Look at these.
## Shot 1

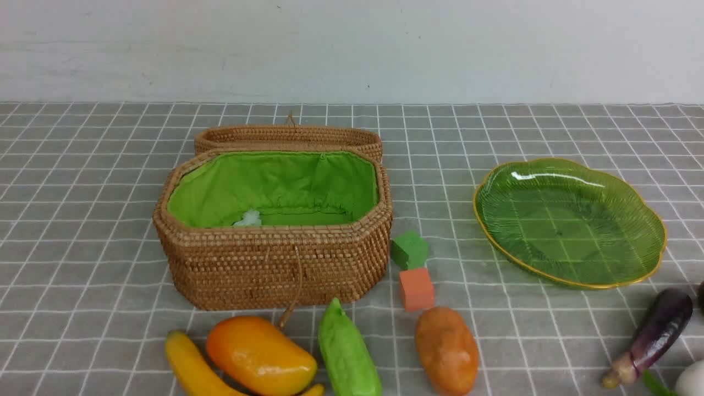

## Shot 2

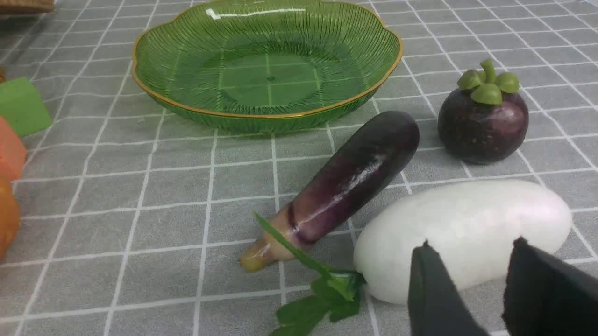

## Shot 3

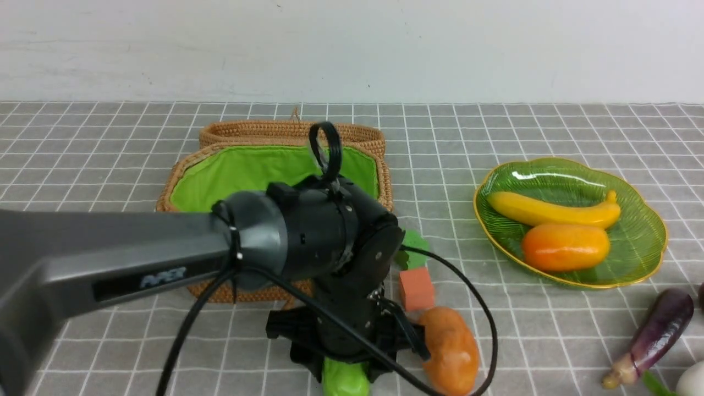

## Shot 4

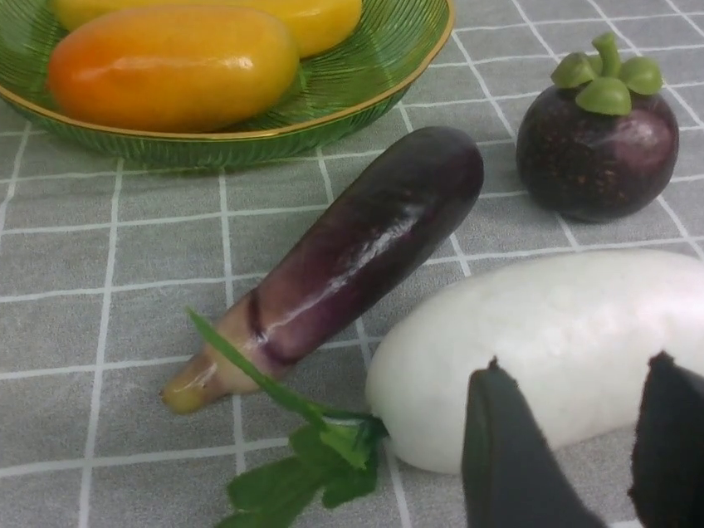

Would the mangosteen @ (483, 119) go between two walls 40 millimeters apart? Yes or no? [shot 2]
No
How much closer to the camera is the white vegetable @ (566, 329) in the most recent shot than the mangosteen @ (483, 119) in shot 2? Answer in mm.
84
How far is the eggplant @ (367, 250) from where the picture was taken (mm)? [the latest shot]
272
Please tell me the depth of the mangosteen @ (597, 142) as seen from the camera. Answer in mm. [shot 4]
296
